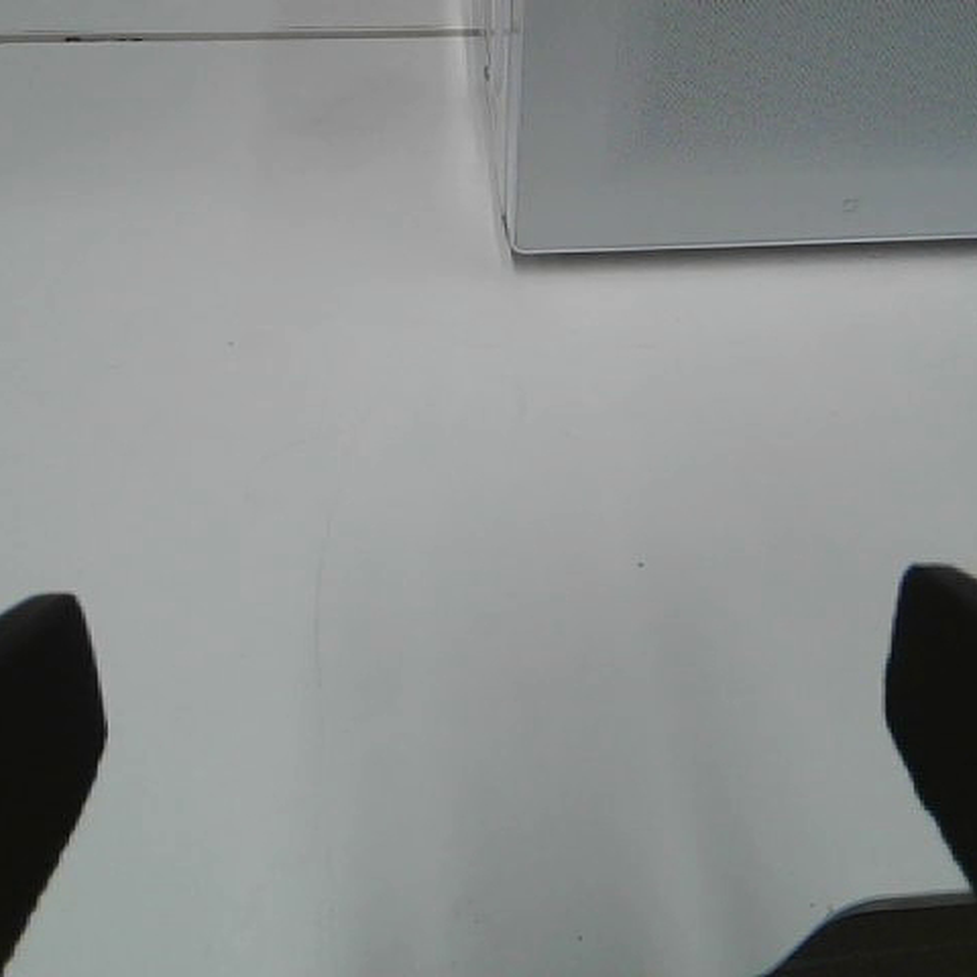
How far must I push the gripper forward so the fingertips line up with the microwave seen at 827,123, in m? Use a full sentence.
The remaining forward travel before the fingers are even with the microwave seen at 827,123 is 0.380 m.
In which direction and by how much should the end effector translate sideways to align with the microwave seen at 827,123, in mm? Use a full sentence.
Laterally, the microwave seen at 827,123 lies away from the gripper tips by 156 mm to the right.
